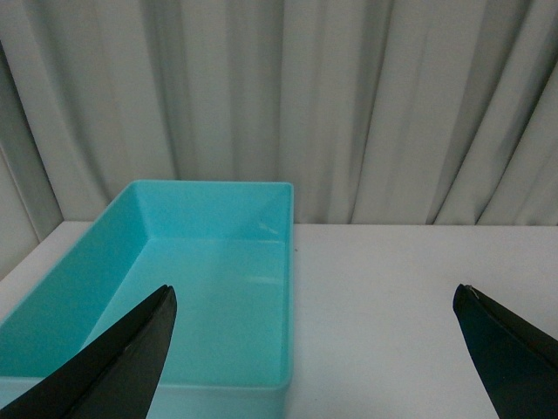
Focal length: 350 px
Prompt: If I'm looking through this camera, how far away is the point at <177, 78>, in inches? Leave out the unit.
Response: 19.0

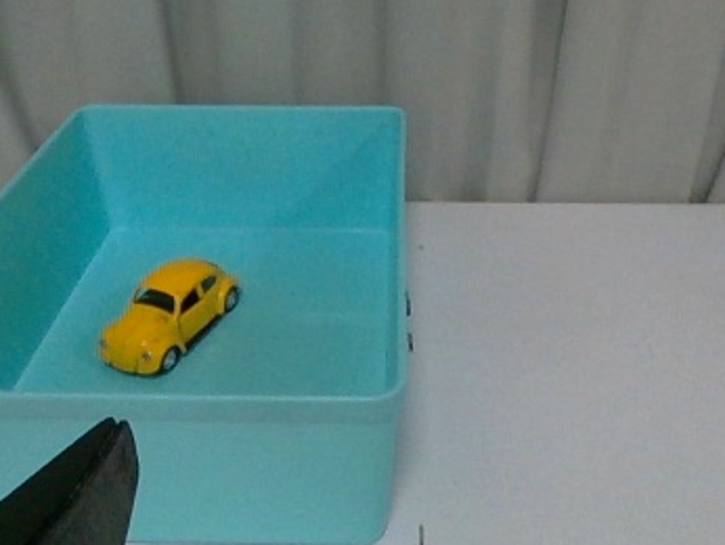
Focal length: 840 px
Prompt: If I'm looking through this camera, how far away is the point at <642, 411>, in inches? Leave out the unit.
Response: 19.1

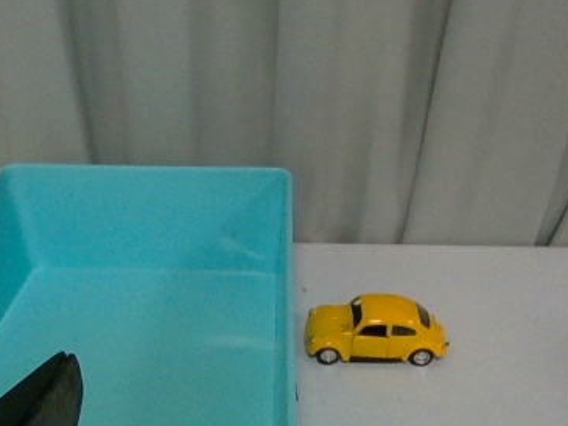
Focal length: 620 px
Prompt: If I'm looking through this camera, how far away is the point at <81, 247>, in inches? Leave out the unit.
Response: 21.4

